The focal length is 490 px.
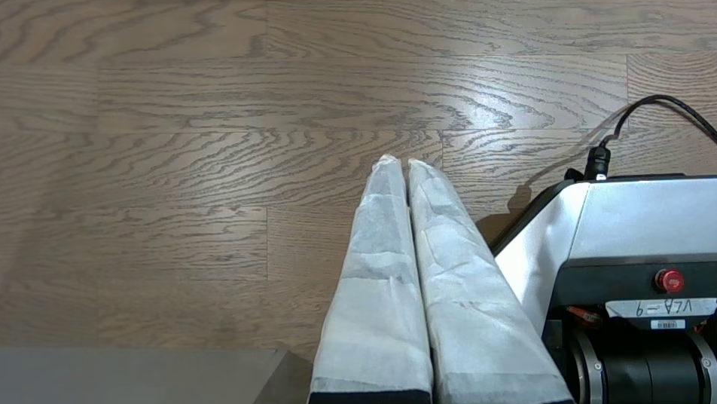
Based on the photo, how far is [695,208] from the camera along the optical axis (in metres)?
0.573

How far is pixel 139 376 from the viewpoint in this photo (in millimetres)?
721

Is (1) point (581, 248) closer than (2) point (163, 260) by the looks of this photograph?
Yes

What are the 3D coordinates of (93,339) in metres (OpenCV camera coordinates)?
(-0.474, 0.247, 0.865)

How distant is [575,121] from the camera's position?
2.728 ft

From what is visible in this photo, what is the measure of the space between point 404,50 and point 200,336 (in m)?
0.616

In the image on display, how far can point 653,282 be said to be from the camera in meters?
0.576

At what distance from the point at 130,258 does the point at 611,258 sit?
766mm

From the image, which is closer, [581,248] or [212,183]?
[581,248]

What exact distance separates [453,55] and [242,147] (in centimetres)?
40.2

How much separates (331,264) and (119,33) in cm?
56.6

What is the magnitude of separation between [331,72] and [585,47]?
443 mm

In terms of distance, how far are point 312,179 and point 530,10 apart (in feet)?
1.571

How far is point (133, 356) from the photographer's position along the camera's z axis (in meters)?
0.815

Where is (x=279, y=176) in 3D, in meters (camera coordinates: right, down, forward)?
(-0.140, -0.044, 0.857)

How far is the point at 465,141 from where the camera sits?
84.1 cm

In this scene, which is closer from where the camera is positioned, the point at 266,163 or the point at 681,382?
the point at 681,382

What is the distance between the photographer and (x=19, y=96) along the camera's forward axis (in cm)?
88.0

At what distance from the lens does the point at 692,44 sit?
0.823m

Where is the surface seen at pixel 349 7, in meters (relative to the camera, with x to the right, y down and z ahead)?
(-0.016, -0.343, 0.857)

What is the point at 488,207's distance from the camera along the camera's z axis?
2.746 feet
